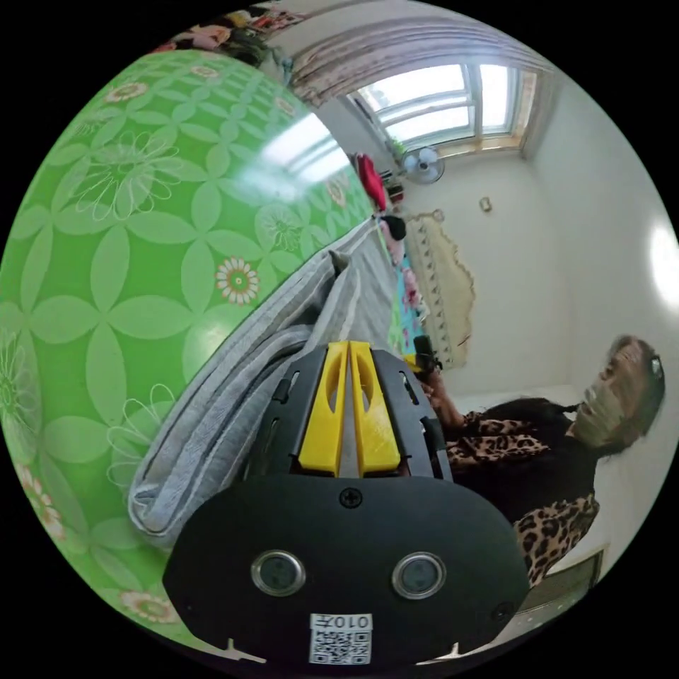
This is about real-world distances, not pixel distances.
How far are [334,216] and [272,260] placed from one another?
278 mm

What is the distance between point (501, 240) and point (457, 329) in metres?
1.727

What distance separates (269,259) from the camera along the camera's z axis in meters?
0.257

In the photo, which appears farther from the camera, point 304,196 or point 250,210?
point 304,196

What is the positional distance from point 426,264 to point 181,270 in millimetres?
3410

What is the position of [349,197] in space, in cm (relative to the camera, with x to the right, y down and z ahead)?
(2.2, -48.6, 53.1)

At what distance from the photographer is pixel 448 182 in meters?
2.351

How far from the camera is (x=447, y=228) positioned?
8.710ft

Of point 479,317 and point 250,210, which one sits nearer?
point 250,210

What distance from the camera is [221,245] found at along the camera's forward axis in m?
0.192

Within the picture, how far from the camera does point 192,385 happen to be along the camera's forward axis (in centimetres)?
15.4

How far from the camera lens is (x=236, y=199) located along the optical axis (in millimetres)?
205

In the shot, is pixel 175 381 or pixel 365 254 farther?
pixel 365 254

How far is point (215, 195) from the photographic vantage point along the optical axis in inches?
6.95

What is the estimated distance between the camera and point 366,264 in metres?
0.541

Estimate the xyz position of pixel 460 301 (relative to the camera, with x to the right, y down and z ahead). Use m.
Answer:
(1.934, -0.764, 2.868)

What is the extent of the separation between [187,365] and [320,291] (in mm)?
216

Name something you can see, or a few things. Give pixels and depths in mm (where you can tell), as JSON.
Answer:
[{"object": "window", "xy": [446, 98]}, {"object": "gray sweatpants", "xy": [226, 404], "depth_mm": 151}, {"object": "green floral sheet", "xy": [126, 234]}, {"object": "fan", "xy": [422, 166]}]
